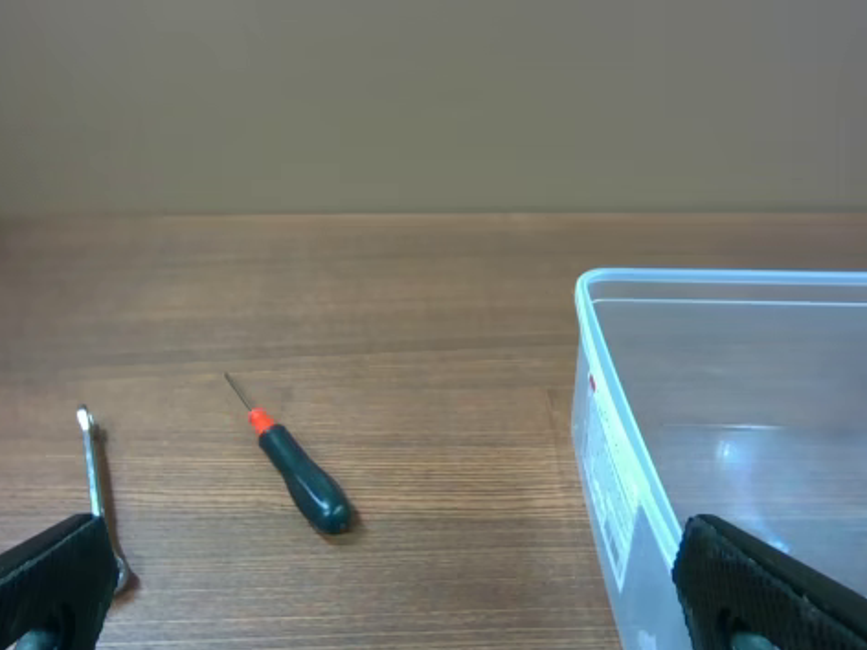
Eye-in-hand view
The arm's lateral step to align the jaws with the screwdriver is 1.5 inches left.
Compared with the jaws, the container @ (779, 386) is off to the right.
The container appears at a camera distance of 12.9 inches.
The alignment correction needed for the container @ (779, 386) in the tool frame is 8.3 inches right and 3.9 inches down.
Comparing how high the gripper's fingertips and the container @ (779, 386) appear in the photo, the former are lower.
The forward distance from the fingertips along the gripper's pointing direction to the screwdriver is 6.1 inches.
